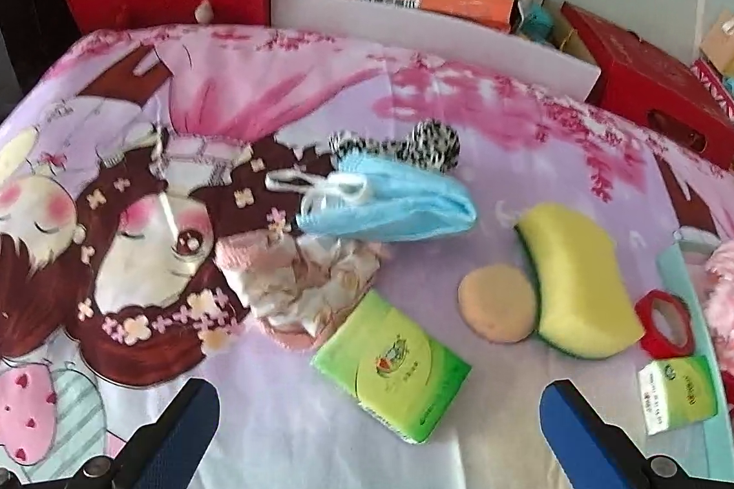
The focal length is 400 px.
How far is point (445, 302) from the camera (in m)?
0.227
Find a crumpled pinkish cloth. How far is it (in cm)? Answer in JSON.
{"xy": [308, 280], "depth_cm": 18.6}
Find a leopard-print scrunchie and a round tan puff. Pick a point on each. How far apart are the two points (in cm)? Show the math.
Leopard-print scrunchie: at (411, 141), depth ≈ 23.6 cm
Round tan puff: at (497, 304), depth ≈ 21.7 cm
Offset across the image ≈ 10.9 cm
Depth offset = 23.6 - 21.7 = 1.9 cm
Total distance = sqrt(offset across the image^2 + depth offset^2) = sqrt(10.9^2 + 1.9^2) = 11.1 cm
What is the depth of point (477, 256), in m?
0.249
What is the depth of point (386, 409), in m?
0.172
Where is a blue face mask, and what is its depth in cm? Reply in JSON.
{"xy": [392, 209], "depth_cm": 19.2}
